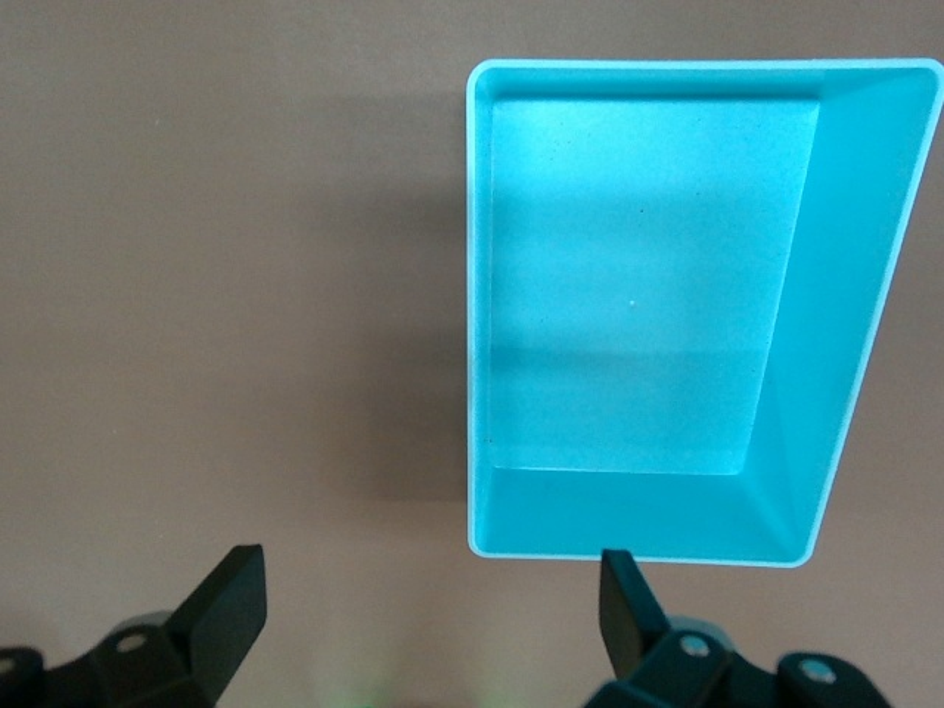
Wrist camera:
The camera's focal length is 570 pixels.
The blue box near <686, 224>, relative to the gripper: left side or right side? right
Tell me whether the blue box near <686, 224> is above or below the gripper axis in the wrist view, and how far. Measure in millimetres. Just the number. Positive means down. -125
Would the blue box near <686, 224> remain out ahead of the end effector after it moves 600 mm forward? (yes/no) no
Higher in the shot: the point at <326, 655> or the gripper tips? the gripper tips
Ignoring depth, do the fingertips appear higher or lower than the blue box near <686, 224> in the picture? lower
